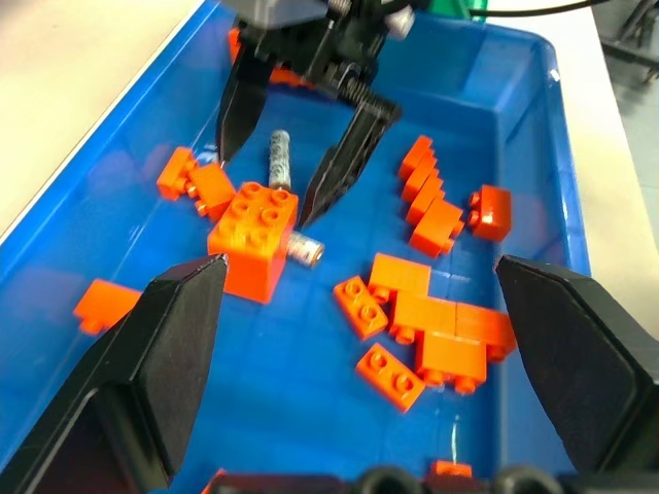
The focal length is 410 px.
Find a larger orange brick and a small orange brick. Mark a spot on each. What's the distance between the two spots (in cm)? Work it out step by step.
Larger orange brick: at (394, 275), depth ≈ 19.8 cm
Small orange brick: at (360, 308), depth ≈ 19.3 cm
Offset in the image plane ≈ 2.3 cm
Depth offset = 19.8 - 19.3 = 0.5 cm
Distance = √(offset in the image plane² + depth offset²) = √(2.3² + 0.5²) = 2.4 cm
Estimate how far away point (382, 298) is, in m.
0.198
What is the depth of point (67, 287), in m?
0.168
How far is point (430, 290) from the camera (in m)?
0.209
